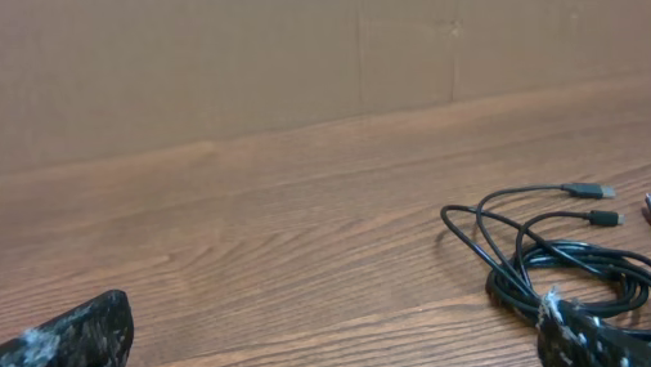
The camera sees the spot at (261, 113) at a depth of 0.609m.
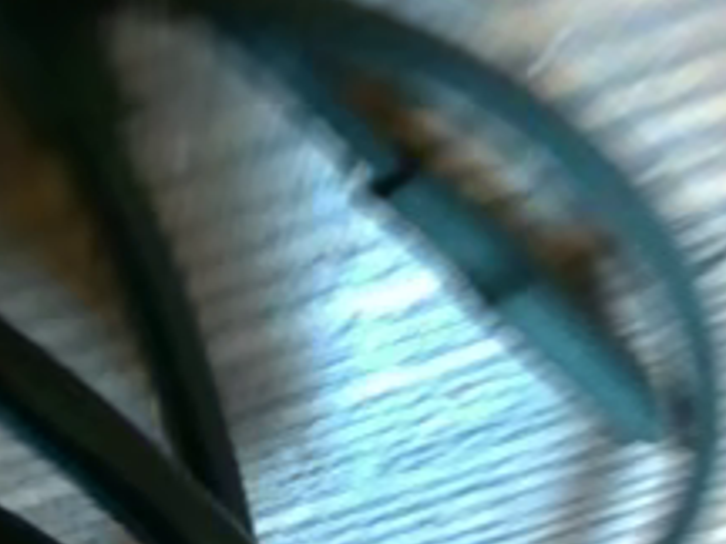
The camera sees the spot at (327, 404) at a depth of 0.103m.
